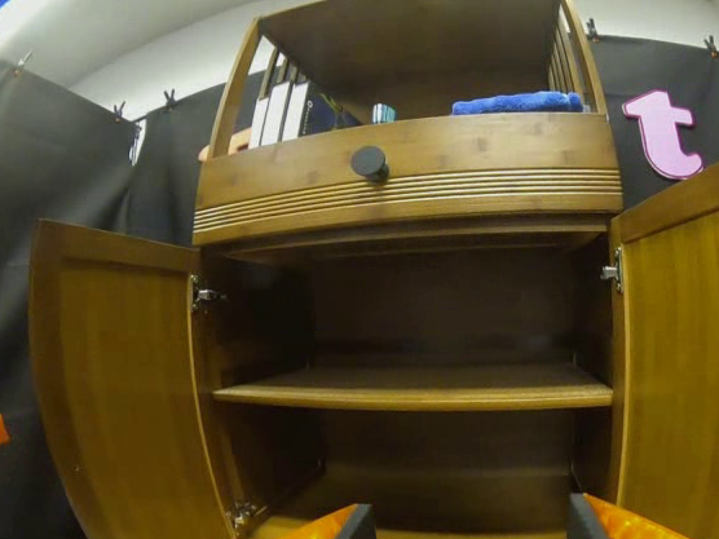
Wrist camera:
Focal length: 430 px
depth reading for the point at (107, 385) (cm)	37.6
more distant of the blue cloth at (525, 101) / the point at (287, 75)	point at (287, 75)
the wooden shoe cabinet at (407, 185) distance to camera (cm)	46.9
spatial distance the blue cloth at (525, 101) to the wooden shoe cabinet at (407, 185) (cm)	21.4
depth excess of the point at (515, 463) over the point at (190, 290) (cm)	17.5
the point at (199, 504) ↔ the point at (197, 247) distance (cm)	39.0
